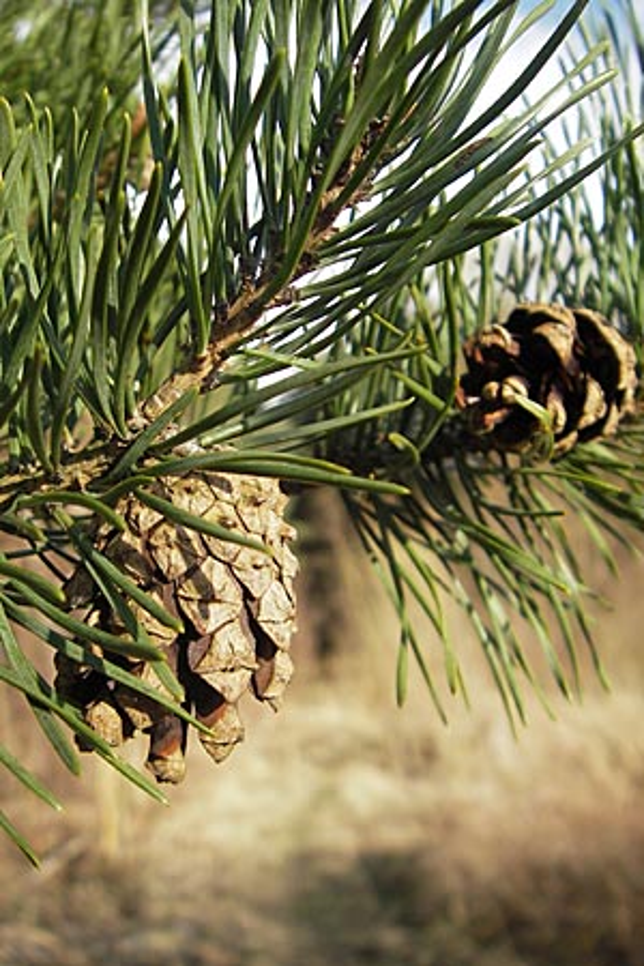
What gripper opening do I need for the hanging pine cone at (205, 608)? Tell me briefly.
That'd be about 3.5 cm.
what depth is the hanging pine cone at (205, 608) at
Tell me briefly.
It's roughly 26.3 cm from the lens.
